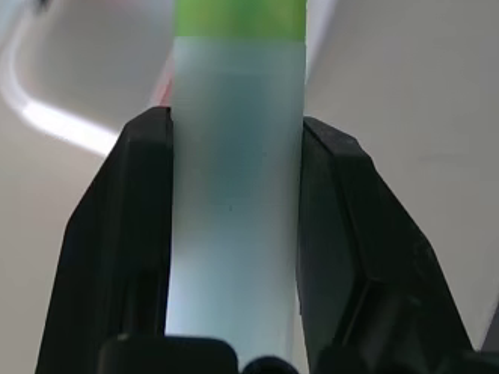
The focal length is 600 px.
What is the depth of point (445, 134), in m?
0.189
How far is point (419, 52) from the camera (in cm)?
19.5
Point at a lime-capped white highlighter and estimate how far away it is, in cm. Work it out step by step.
Position in the image: (238, 94)
Endpoints: (172, 111), (301, 117)
Size in pixels = √((301 - 172)² + (117 - 111)²) = 129 px
Real size ≈ 2.2 cm
Distance = focal length × real size / size in pixels = 600 × 2.2 / 129 = 10.2 cm
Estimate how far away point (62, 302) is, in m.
0.072
